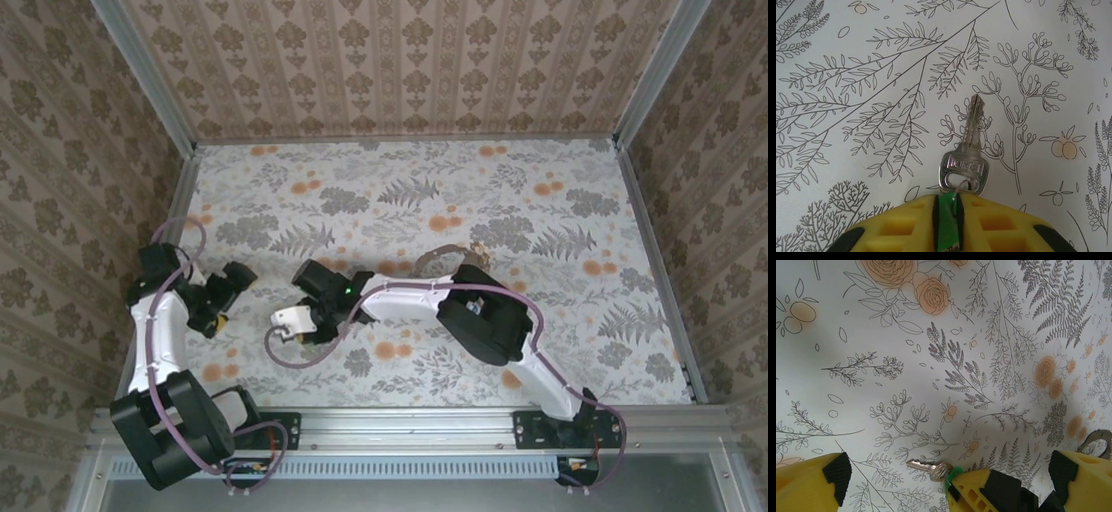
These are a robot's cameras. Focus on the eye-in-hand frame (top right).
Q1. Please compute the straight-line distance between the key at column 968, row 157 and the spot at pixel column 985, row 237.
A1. 5.1 centimetres

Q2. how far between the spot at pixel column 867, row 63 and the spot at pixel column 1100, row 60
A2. 15.1 centimetres

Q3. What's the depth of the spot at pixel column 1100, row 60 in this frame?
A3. 13.9 centimetres

